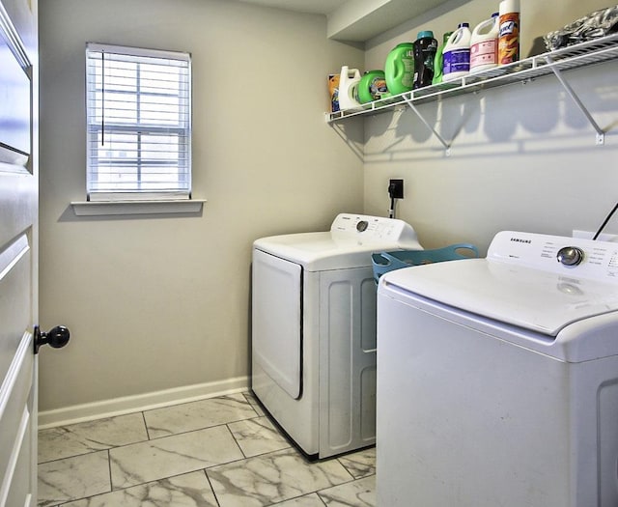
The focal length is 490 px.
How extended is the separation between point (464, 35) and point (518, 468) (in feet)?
5.01

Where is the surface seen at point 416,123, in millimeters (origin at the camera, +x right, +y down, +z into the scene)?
(554, -671, 2535)

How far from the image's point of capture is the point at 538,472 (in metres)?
1.06

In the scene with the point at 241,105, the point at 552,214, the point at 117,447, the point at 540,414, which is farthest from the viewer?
the point at 241,105

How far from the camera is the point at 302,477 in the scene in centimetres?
205

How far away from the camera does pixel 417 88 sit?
2162 millimetres

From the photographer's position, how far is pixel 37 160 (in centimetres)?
100

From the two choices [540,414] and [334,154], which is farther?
[334,154]

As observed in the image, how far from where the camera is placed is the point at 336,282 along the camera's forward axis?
212 cm

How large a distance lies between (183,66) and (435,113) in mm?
1299

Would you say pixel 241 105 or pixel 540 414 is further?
pixel 241 105

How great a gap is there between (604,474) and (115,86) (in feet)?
8.06

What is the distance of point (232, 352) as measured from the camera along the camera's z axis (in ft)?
9.26

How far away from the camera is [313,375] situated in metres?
2.12

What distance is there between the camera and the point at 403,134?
265 centimetres

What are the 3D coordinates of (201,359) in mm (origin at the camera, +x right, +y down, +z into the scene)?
(-602, 594, 2754)

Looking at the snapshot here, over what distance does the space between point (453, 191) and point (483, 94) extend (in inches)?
17.5

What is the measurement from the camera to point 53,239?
2.37 meters

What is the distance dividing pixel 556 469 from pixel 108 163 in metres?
2.25

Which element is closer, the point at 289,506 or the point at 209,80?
the point at 289,506

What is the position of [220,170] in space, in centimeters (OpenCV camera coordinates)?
(-48, -45, 268)

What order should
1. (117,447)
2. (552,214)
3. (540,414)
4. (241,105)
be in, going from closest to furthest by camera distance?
(540,414)
(552,214)
(117,447)
(241,105)

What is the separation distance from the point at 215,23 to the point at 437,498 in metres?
2.41
